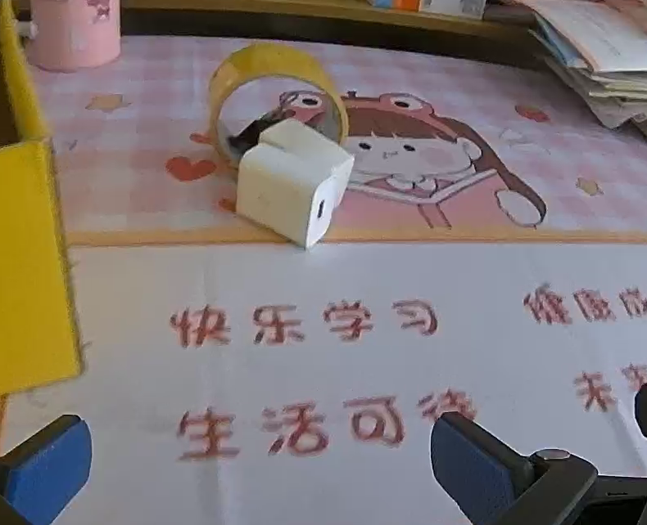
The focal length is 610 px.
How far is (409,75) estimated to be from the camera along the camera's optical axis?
611 mm

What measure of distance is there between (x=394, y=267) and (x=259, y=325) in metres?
0.094

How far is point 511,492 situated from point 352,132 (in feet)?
1.333

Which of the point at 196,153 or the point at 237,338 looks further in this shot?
the point at 196,153

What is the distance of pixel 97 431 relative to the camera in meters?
0.235

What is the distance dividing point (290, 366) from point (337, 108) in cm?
18.1

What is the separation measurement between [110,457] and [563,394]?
0.719 ft

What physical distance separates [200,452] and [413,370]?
11.1 centimetres

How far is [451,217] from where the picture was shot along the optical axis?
0.404m

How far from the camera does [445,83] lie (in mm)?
609

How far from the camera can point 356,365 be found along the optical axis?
28.9cm

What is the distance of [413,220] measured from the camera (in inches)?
15.56

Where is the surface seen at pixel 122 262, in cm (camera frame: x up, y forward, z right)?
(0.0, 32.0, -10.9)

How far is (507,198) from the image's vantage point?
0.440 m

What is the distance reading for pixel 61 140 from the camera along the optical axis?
1.358 feet

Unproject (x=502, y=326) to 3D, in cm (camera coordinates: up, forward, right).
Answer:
(-3.5, 32.6, 9.9)

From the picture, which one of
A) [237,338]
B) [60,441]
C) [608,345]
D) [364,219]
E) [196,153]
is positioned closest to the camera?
[60,441]

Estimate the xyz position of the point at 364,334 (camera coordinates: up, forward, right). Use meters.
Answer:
(-0.036, 0.306, 0.021)

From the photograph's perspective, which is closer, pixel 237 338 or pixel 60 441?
pixel 60 441

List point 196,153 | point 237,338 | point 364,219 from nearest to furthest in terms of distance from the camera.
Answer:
point 237,338 → point 364,219 → point 196,153

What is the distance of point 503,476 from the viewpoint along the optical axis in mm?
104

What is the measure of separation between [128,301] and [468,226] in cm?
22.5

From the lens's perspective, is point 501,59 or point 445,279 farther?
point 501,59
